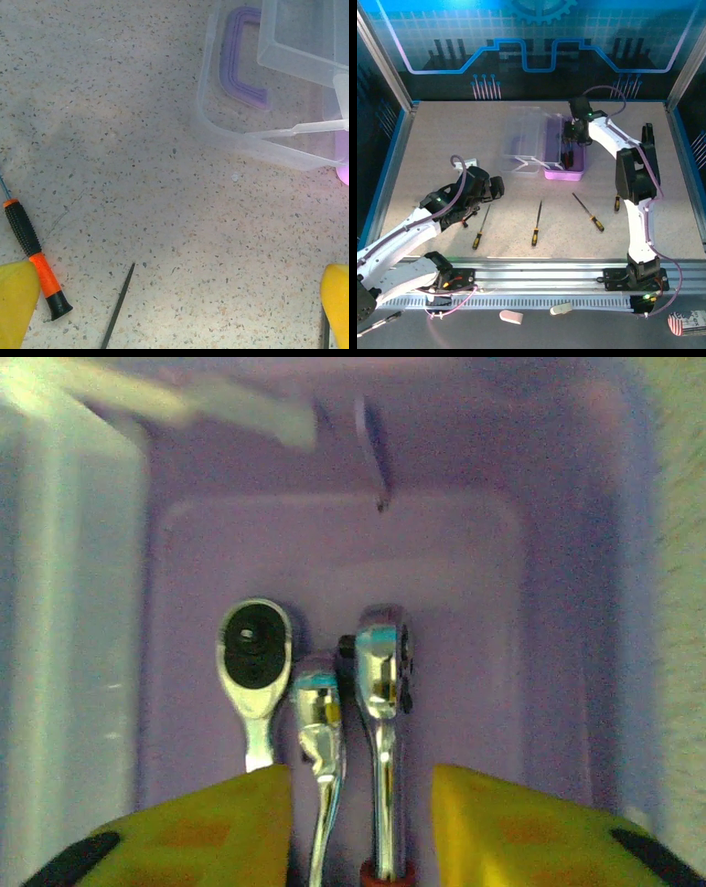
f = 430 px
Operator: whats the distance to the chrome ratchets near x=380, y=688 from the gripper fingers
Give it in inches.
Robot: About 1.6 inches from the chrome ratchets near x=380, y=688.
